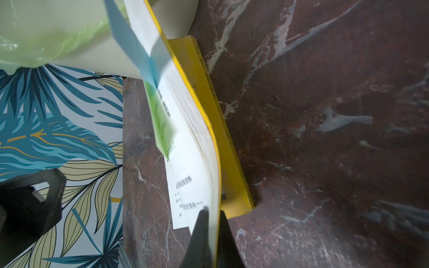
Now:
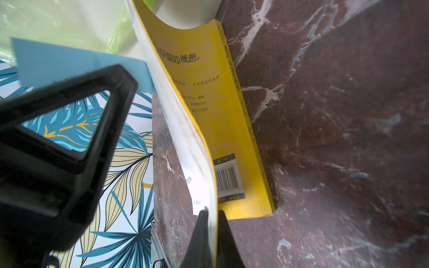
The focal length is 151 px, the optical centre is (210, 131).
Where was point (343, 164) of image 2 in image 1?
[276, 161]
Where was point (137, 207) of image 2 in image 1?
[103, 225]
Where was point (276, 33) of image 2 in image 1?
[231, 60]
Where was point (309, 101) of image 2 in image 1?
[255, 114]
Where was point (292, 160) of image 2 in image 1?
[245, 161]
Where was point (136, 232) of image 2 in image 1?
[101, 253]
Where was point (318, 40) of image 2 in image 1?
[259, 69]
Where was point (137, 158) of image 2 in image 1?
[104, 170]
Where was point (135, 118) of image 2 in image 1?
[103, 127]
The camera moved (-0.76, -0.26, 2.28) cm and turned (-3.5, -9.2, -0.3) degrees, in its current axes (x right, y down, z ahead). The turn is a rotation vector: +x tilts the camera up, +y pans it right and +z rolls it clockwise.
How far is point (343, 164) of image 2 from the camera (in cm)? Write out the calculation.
Match in image 1: (276, 161)
Lens distortion: small
Corrected for the turn = (276, 161) rotated by (3.5, 9.2, 0.3) degrees = (306, 154)
Shift in x = 306 - 343 = -37 px
Pixels from centre = 306 - 210 = 96 px
Depth = (focal length * move right - pixels from centre * move ahead) / shift = (151 * (-0.76) - 96 * 2.28) / (-37) = (-114.76 - 218.88) / (-37) = -333.64 / (-37) = 9.0 cm
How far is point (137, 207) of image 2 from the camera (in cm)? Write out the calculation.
Match in image 1: (103, 225)
Lens distortion: small, but non-square pixels can throw off triangulation
Depth by eye: about 62.3 cm
